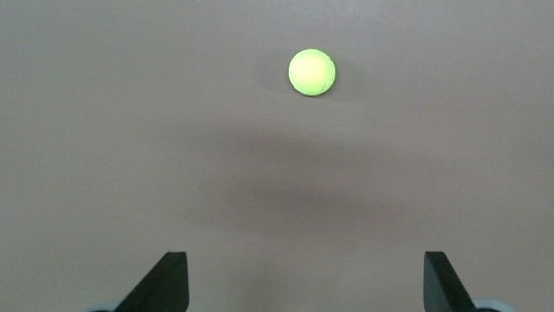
Operator: In this image, is the tennis ball less than 80 cm from the tips of the fingers?
Robot: Yes
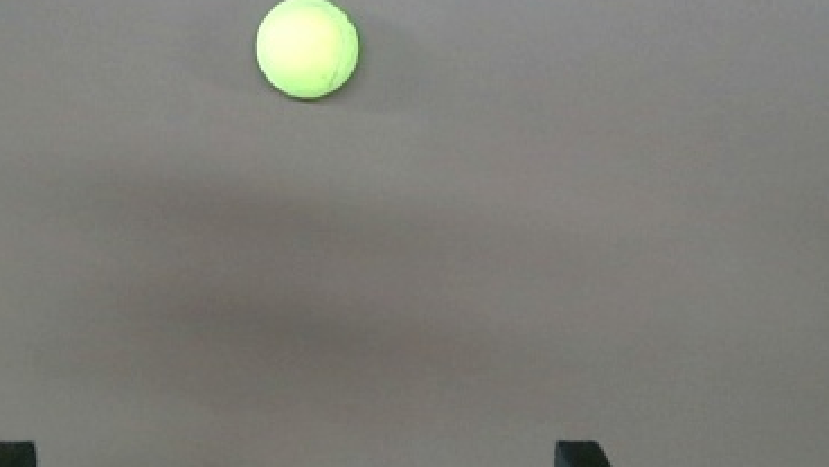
Operator: In this image, is the tennis ball less than 90 cm from the tips of the fingers?
Robot: Yes
